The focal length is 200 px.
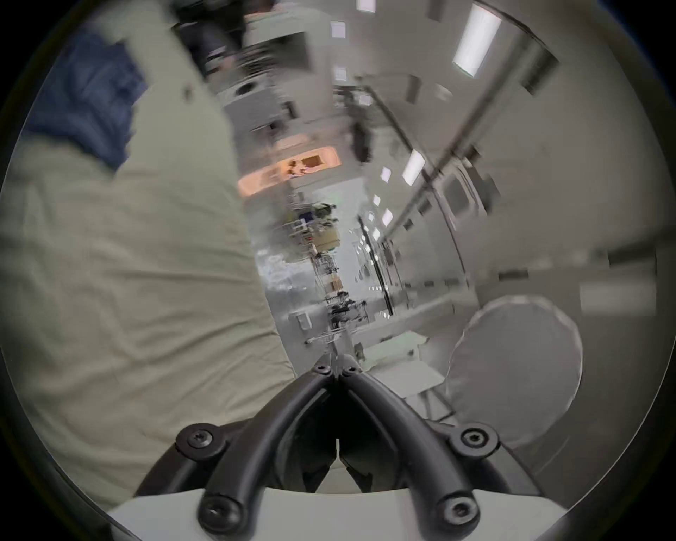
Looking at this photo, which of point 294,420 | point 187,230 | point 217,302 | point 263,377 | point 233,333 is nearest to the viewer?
point 294,420

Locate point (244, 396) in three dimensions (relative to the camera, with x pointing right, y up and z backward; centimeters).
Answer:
(-29.1, -39.2, -49.7)

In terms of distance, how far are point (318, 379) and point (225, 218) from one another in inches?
28.85

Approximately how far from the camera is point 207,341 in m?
0.414

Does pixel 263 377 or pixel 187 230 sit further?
pixel 263 377

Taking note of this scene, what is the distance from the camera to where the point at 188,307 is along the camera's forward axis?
371 millimetres

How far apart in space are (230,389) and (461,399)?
116.9cm

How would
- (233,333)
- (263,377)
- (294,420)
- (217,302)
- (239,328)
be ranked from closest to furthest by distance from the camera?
(294,420) < (217,302) < (233,333) < (239,328) < (263,377)

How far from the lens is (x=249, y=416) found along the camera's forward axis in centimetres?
47.9

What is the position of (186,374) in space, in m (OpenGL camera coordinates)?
(-0.317, -0.216, -0.300)

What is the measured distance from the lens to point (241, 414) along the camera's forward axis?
1.451 ft

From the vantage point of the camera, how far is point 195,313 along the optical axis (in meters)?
0.394

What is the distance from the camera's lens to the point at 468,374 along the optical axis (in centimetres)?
91.4

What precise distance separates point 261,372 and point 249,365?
9.2 centimetres

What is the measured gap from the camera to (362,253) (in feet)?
21.834

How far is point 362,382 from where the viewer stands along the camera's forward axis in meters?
0.080

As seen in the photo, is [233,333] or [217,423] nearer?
[217,423]

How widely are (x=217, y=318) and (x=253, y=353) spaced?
0.250 meters

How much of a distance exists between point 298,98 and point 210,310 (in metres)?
2.639

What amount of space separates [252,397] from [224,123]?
111.2 centimetres

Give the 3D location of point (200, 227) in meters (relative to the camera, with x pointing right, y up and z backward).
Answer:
(-0.392, 0.122, -0.476)

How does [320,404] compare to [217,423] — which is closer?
[320,404]

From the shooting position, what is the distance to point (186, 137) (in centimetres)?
38.1
